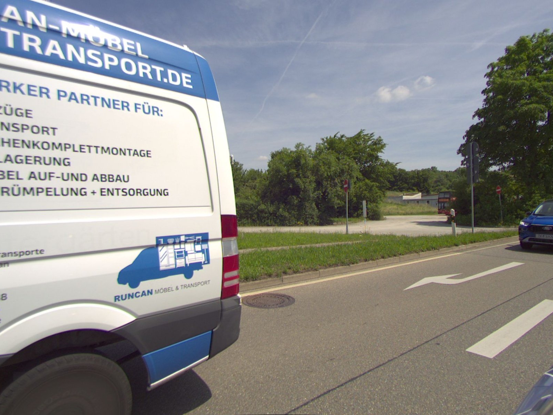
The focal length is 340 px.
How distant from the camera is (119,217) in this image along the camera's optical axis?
2.03 metres

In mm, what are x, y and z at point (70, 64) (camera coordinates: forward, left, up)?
(1932, 1157, 775)

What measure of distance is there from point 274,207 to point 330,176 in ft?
21.3

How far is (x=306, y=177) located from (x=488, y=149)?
16648 mm

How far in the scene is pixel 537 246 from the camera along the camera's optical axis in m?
11.6

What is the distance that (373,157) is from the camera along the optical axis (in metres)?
37.1

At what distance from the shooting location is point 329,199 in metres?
24.9

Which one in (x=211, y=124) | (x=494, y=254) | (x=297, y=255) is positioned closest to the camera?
(x=211, y=124)

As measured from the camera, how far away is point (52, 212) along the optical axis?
71.5 inches

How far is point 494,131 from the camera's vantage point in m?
24.7

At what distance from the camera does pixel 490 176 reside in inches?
1005

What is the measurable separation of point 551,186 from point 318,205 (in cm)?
1718

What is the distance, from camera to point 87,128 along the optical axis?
1.97m

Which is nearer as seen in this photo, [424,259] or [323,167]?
[424,259]

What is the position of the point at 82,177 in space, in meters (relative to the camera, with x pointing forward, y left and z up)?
(1.92, 1.08, 0.16)

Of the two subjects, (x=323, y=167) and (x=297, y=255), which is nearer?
(x=297, y=255)

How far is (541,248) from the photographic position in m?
11.2

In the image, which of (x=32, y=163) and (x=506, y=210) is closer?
(x=32, y=163)

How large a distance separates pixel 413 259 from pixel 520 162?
2181 cm

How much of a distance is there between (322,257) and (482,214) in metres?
22.1

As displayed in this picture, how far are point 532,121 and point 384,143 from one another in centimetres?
1425

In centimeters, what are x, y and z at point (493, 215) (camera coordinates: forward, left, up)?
(2475, -1575, -59)

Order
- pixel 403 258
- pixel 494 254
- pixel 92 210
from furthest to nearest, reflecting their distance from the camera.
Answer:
pixel 494 254 > pixel 403 258 > pixel 92 210
